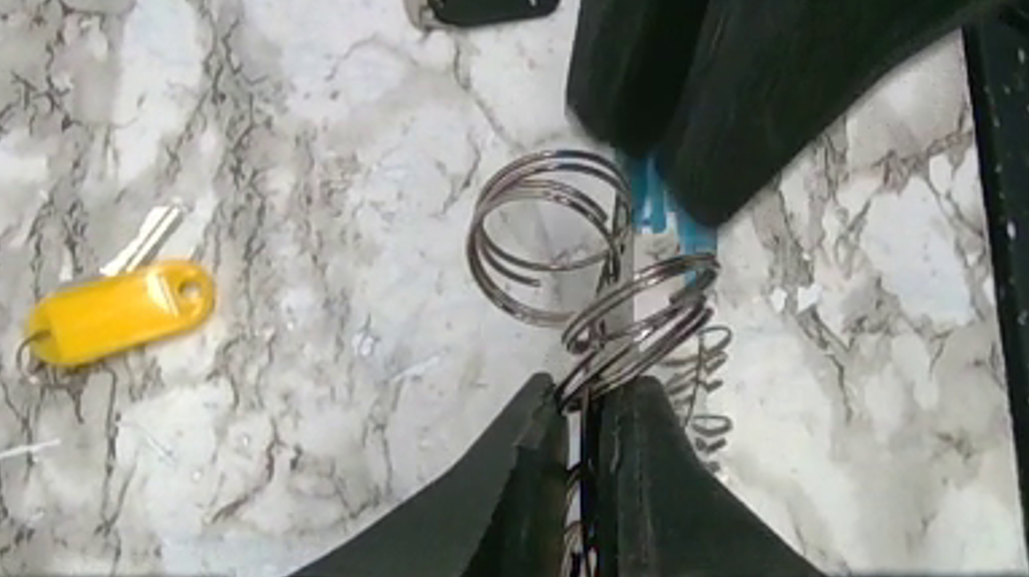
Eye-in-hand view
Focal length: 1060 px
the small yellow key measured width:
20 millimetres
the small yellow key z-depth:
284 millimetres
